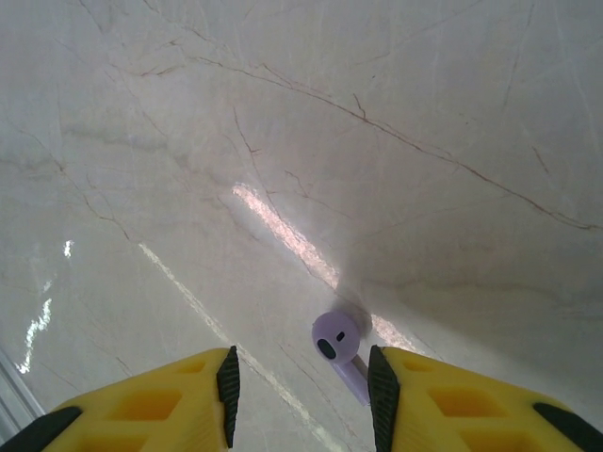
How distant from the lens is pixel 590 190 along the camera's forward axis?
84 mm

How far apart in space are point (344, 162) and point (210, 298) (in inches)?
2.98

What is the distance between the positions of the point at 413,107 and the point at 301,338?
0.270ft

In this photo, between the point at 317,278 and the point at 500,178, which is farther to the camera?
the point at 317,278

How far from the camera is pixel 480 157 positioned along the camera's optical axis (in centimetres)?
9.2

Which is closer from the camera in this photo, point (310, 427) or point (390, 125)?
point (390, 125)

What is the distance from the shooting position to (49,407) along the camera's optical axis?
225 millimetres

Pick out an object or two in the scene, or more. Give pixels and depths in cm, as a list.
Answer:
- marble table (283,141): 11.7 cm
- lilac earbud (337,341): 10.7 cm

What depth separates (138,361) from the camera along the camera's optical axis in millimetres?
175

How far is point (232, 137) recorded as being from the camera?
0.13 meters

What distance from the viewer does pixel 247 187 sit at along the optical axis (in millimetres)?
127

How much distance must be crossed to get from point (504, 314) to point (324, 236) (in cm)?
5.4

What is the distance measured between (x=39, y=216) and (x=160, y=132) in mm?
101

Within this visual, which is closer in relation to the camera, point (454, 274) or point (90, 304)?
point (454, 274)

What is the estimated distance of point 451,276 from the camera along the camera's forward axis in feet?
0.33

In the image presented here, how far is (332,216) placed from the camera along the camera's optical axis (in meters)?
0.11

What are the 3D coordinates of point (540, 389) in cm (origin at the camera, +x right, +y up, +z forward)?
(6.4, -4.3, 9.6)

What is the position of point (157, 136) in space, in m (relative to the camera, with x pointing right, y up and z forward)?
(-0.053, 0.035, 0.141)
